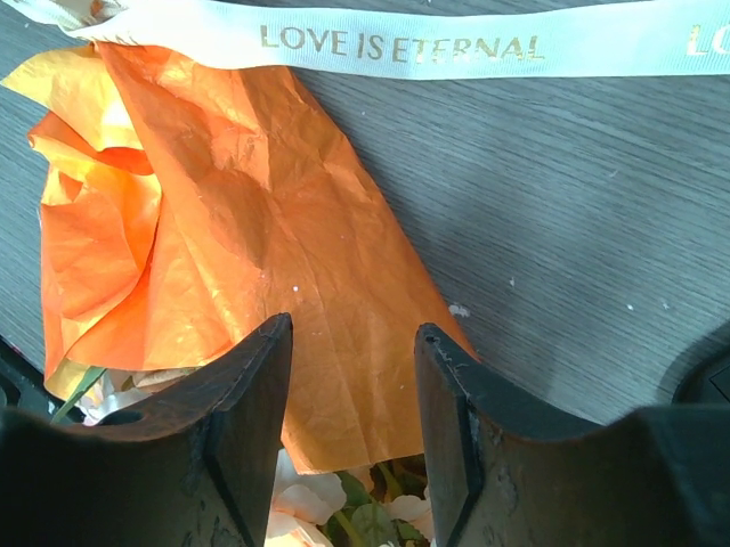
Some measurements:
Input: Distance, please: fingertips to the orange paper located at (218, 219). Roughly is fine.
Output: 6cm
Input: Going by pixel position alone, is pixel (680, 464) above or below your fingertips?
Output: below
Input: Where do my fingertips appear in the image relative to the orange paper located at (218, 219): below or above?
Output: below
